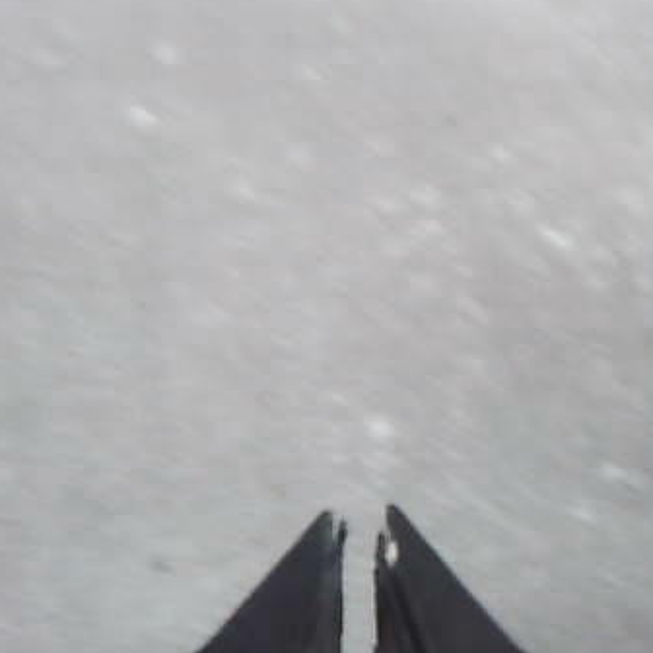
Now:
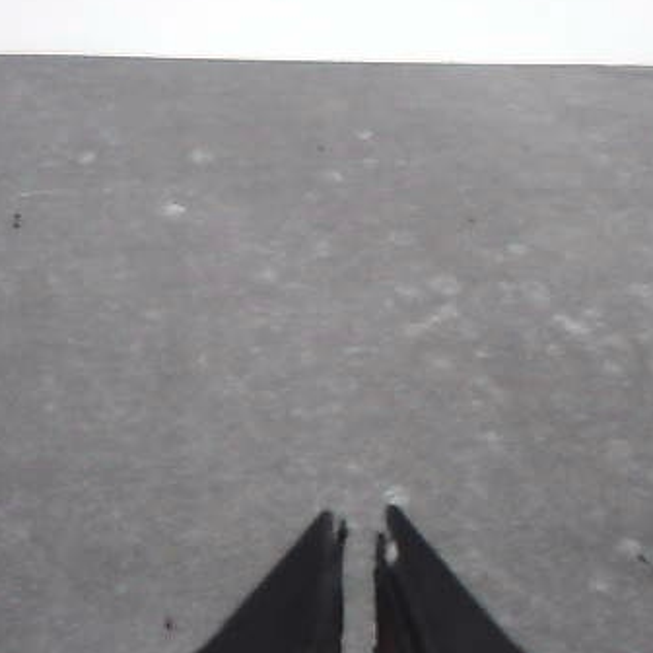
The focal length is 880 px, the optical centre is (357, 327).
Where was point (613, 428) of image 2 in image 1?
[597, 348]
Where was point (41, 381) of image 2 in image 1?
[17, 313]
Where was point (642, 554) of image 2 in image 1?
[625, 480]
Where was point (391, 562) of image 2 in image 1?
on the gripper
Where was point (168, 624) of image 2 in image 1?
[158, 565]
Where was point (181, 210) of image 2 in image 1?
[151, 119]
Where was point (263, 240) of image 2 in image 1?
[239, 150]
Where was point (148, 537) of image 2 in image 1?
[135, 476]
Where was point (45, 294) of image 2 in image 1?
[15, 216]
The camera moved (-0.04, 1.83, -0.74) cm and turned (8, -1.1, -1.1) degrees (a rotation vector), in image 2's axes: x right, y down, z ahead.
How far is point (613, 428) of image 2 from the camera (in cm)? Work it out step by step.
In image 1: (597, 348)
Lens distortion: small
With the camera's turn undone = (597, 348) rotated by (-8, 1.1, 1.1) degrees = (617, 478)
Parallax in y = 478 − 428 = 50 px
Pixels from centre = 478 − 327 = 151 px
Depth = (focal length × move down − pixels from centre × move ahead) / parallax = (880 × 1.83 − 151 × (-0.74)) / 50 = (1610.4 − (-111.74)) / 50 = 1722.14 / 50 = 34.4 cm
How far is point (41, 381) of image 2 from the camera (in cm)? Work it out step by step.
In image 1: (17, 313)
Lens distortion: small
With the camera's turn undone = (17, 313) rotated by (-8, 1.1, 1.1) degrees = (33, 430)
Parallax in y = 430 − 381 = 49 px
Pixels from centre = 430 − 327 = 103 px
Depth = (focal length × move down − pixels from centre × move ahead) / parallax = (880 × 1.83 − 103 × (-0.74)) / 49 = (1610.4 − (-76.22)) / 49 = 1686.62 / 49 = 34.4 cm
